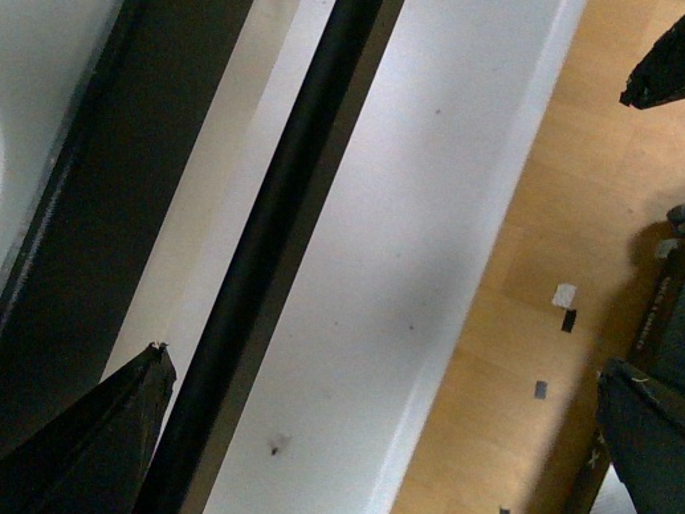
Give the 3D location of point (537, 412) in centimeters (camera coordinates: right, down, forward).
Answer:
(32.9, 26.3, 90.6)

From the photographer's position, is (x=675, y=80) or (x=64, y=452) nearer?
(x=64, y=452)

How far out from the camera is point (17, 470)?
0.067m

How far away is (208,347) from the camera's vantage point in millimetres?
88

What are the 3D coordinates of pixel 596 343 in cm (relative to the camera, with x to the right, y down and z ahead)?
(42.5, 14.5, 89.5)

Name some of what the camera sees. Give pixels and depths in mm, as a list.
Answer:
- long black bar handle (260, 247): 88 mm
- drawer (420, 247): 247 mm

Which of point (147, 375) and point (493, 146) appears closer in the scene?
point (147, 375)

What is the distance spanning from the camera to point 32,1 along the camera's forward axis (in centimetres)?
7.2

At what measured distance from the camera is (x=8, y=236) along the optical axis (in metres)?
0.080

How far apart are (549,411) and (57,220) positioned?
3.116ft

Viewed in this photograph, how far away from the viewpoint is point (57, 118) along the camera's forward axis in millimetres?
81

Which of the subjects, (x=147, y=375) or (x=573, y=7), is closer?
(x=147, y=375)

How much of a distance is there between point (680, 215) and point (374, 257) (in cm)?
83.7

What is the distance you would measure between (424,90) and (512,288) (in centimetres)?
72.8

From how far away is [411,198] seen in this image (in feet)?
0.818

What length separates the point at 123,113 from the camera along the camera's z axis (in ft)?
0.285

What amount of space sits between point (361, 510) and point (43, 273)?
0.660 ft

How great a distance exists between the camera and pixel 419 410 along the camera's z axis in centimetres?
24.1
